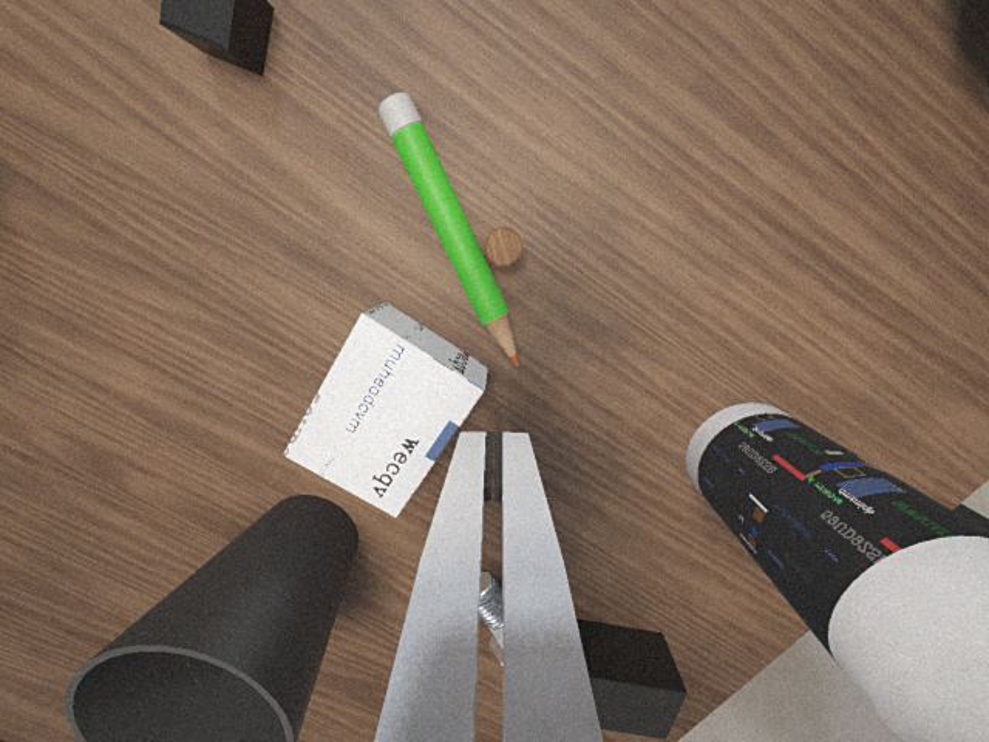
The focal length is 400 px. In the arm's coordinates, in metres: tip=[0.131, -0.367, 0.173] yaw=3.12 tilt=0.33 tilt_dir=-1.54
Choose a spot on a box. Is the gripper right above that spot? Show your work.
Box: at (387, 408)
Where the gripper would land: (499, 348)
Error right in the image: about -0.054 m
Error up in the image: about -0.021 m
Image right, in the arm's axes = (cos(yaw), sin(yaw)) = (cos(3.12), sin(3.12)) = (-1.000, 0.022)
Image up, in the arm's axes = (-sin(yaw), cos(yaw)) = (-0.022, -1.000)
Move = error right * image right + error up * image up = -0.054 * (-1.000, 0.022) + (-0.021) * (-0.022, -1.000) = (0.054, 0.020) m
Goal = tip + move = (0.131, -0.367) + (0.054, 0.020) = (0.185, -0.347) m
Length of the move = sqrt(0.054^2 + 0.020^2) = 0.058 m
Lined up (within 0.02 m)? 0.058 >= 0.02, so no
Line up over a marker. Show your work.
Marker: at (447, 217)
Where the gripper would land: (499, 348)
Error right in the image: about -0.025 m
Error up in the image: about 0.067 m
Image right, in the arm's axes = (cos(yaw), sin(yaw)) = (cos(3.12), sin(3.12)) = (-1.000, 0.022)
Image up, in the arm's axes = (-sin(yaw), cos(yaw)) = (-0.022, -1.000)
Move = error right * image right + error up * image up = -0.025 * (-1.000, 0.022) + 0.067 * (-0.022, -1.000) = (0.024, -0.068) m
Goal = tip + move = (0.131, -0.367) + (0.024, -0.068) = (0.155, -0.435) m
Length of the move = sqrt(0.024^2 + (-0.068)^2) = 0.072 m
Lined up to begin with (within 0.02 m)? 0.072 >= 0.02, so no
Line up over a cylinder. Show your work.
Cylinder: at (502, 246)
Where the gripper would land: (499, 348)
Error right in the image: about 0.001 m
Error up in the image: about 0.054 m
Image right, in the arm's axes = (cos(yaw), sin(yaw)) = (cos(3.12), sin(3.12)) = (-1.000, 0.022)
Image up, in the arm's axes = (-sin(yaw), cos(yaw)) = (-0.022, -1.000)
Move = error right * image right + error up * image up = 0.001 * (-1.000, 0.022) + 0.054 * (-0.022, -1.000) = (-0.002, -0.054) m
Goal = tip + move = (0.131, -0.367) + (-0.002, -0.054) = (0.129, -0.421) m
Length of the move = sqrt((-0.002)^2 + (-0.054)^2) = 0.054 m
Lined up to begin with (within 0.02 m)? 0.054 >= 0.02, so no
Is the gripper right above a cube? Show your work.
Cube: at (223, 28)
Where the gripper would land: (499, 348)
Error right in the image: about -0.112 m
Error up in the image: about 0.136 m
Image right, in the arm's axes = (cos(yaw), sin(yaw)) = (cos(3.12), sin(3.12)) = (-1.000, 0.022)
Image up, in the arm's axes = (-sin(yaw), cos(yaw)) = (-0.022, -1.000)
Move = error right * image right + error up * image up = -0.112 * (-1.000, 0.022) + 0.136 * (-0.022, -1.000) = (0.109, -0.138) m
Goal = tip + move = (0.131, -0.367) + (0.109, -0.138) = (0.240, -0.505) m
Length of the move = sqrt(0.109^2 + (-0.138)^2) = 0.176 m
Lined up (within 0.02 m)? 0.176 >= 0.02, so no
